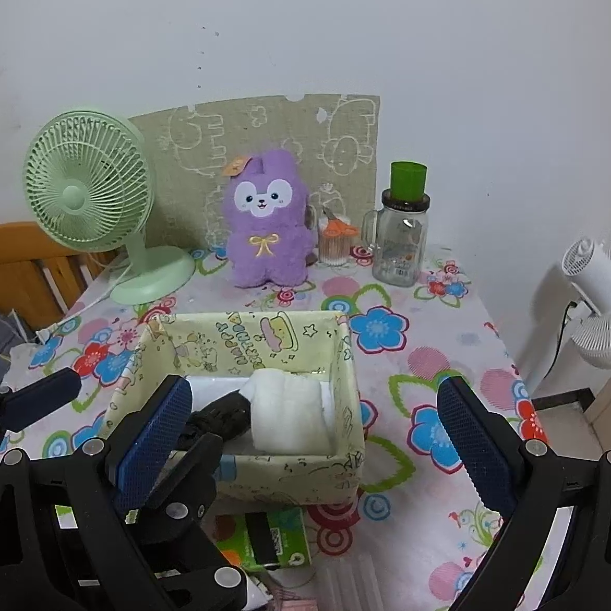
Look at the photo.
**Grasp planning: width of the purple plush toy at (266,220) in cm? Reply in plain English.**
12.3cm, roughly.

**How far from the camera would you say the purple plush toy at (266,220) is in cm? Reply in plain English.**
Its depth is about 46.7cm.

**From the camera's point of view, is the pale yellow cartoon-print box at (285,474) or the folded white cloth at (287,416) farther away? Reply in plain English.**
The folded white cloth is the more distant one.

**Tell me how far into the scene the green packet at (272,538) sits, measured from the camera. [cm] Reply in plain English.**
It's about 19.0cm away.

